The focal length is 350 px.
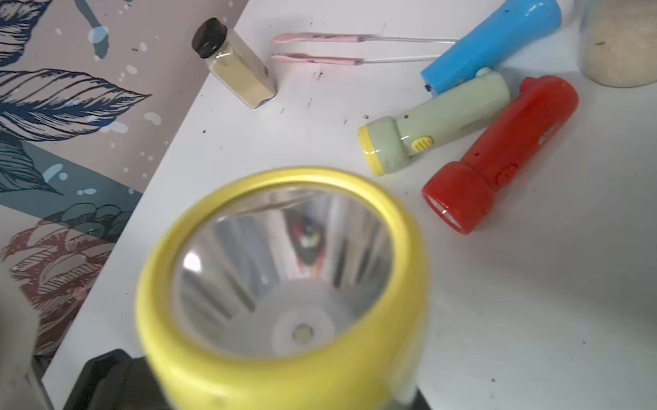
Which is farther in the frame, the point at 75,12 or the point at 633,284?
the point at 75,12

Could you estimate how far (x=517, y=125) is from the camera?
0.25 meters

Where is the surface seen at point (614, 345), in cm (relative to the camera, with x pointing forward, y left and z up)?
(21.5, -16.7, -7.6)

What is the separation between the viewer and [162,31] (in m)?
0.55

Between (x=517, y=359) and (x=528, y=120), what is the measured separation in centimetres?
15.0

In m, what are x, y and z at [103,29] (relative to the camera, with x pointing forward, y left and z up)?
(0.485, 0.323, 0.236)

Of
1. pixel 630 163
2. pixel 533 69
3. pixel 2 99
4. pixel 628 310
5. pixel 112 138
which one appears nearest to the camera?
pixel 628 310

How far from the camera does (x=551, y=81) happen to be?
25.2 cm

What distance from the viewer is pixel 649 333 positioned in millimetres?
209

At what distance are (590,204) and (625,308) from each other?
6.3 cm

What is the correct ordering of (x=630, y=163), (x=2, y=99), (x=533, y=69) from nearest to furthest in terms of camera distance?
1. (x=630, y=163)
2. (x=533, y=69)
3. (x=2, y=99)

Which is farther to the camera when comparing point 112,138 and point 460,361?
point 112,138

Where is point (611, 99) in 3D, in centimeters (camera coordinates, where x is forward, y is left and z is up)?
(25.9, -20.5, 7.2)

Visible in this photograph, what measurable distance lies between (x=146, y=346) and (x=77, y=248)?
59.4 cm

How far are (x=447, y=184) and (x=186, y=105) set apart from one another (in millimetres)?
513

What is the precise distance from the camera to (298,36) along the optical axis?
0.45 metres

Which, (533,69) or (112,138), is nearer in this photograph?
(533,69)

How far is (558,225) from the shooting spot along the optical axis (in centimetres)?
24.9

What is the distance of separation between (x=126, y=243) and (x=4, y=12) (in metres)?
0.30

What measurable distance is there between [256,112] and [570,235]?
0.36m

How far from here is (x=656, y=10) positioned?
20.6 cm

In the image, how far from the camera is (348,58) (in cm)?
40.8

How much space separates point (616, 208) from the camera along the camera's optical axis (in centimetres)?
23.6
